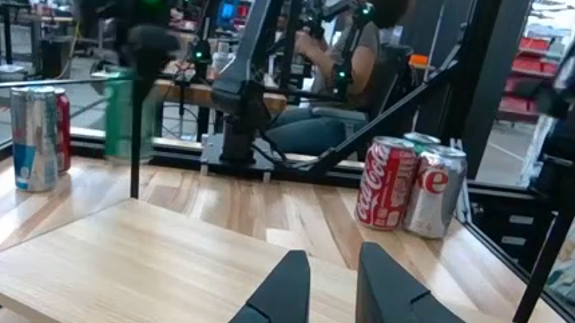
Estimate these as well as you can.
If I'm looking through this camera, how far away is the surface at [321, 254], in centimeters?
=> 52.4 centimeters.
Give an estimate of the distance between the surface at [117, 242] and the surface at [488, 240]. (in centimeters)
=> 51.5 centimeters.
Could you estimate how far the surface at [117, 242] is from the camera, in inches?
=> 15.3 inches.
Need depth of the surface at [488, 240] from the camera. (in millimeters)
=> 635 millimeters.
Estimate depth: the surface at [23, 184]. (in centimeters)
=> 56.5 centimeters.
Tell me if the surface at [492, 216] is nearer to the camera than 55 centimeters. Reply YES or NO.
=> NO.
